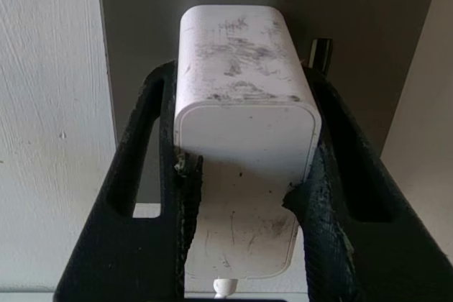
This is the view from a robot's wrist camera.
[request] Measure longest side of the white adapter. Use a full sentence.
[reply] Judging from the image, the white adapter is about 2.8 inches long.
[request] gripper aperture needed for the white adapter? Use a full sentence.
[reply] In reality, the white adapter is 1.2 inches wide.
[request] Which is closer to where the photo was taken from, the dark grey wall socket or the white adapter? Use a full sentence.
[reply] In the comparison between the dark grey wall socket and the white adapter, the closer to the camera is the white adapter.
